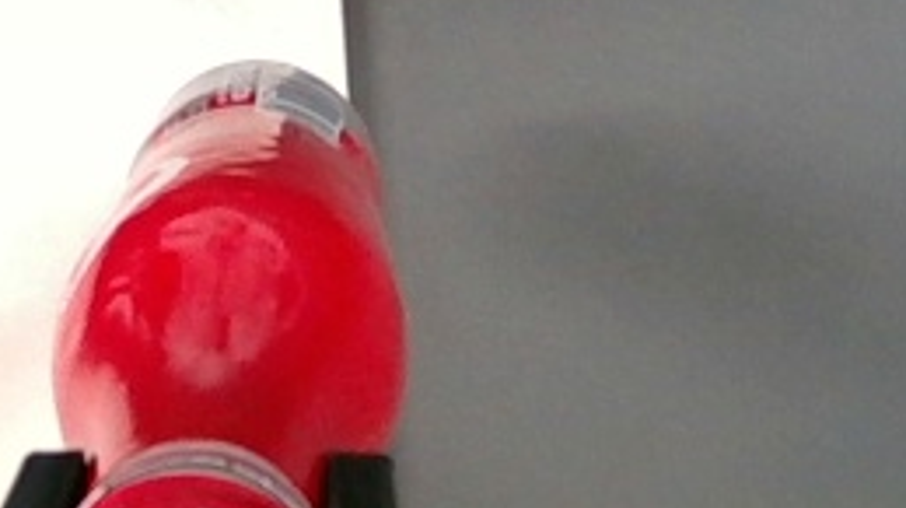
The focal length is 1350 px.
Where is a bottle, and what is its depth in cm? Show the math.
Position in the image: (229, 348)
Edge pixels: (65, 431), (386, 445)
Apparent size = √((386 - 65)² + (445 - 431)²) = 321 px
Actual size ≈ 4.0 cm
Distance from the camera = focal length · actual size / apparent size = 1350 · 4.0 / 321 = 16.8 cm
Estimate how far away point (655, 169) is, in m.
0.43
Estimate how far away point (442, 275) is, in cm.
43.7
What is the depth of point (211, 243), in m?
0.17
